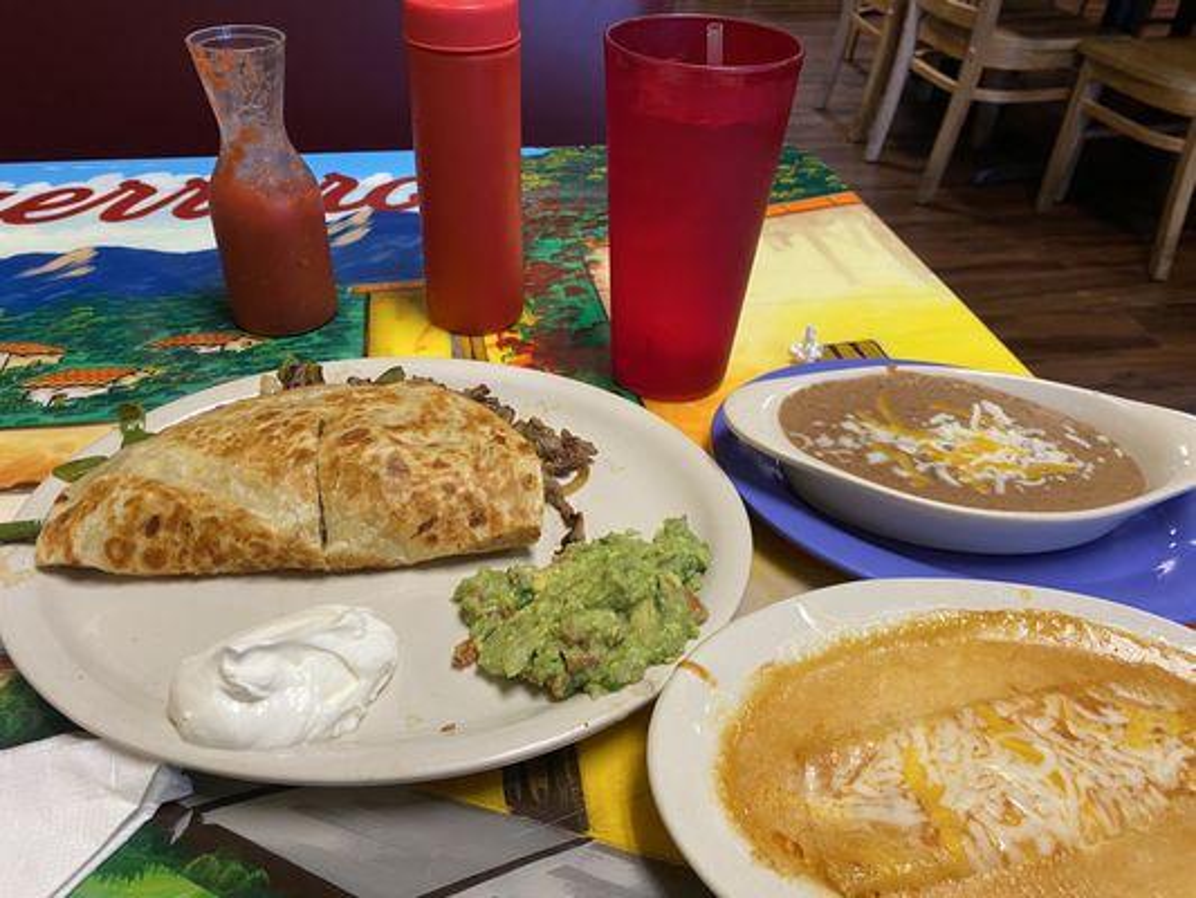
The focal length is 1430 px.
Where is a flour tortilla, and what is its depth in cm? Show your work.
Location: (306, 486)
Edge pixels: (46, 521), (539, 463)
Apparent size = √((539 − 46)² + (521 − 463)²) = 496 px
Real size ≈ 20.3 cm
Depth = focal length × real size ÷ apparent size = 1430 × 20.3 ÷ 496 = 58.5 cm
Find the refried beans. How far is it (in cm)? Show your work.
Location: (957, 445)
Edge pixels: (782, 409), (1145, 481)
Apparent size = √((1145 − 782)² + (481 − 409)²) = 370 px
Real size ≈ 15.8 cm
Depth = focal length × real size ÷ apparent size = 1430 × 15.8 ÷ 370 = 61.1 cm
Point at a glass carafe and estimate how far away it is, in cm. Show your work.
Location: (263, 187)
Edge pixels: (230, 25), (290, 333)
Apparent size = √((290 − 230)² + (333 − 25)²) = 314 px
Real size ≈ 15.4 cm
Depth = focal length × real size ÷ apparent size = 1430 × 15.4 ÷ 314 = 70.1 cm
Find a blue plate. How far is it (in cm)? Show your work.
Location: (1089, 566)
Edge pixels: (721, 463), (1192, 584)
Apparent size = √((1192 − 721)² + (584 − 463)²) = 486 px
Real size ≈ 19.9 cm
Depth = focal length × real size ÷ apparent size = 1430 × 19.9 ÷ 486 = 58.6 cm
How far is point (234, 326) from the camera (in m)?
0.750
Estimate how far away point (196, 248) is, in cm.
82.7
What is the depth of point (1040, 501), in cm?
57.7
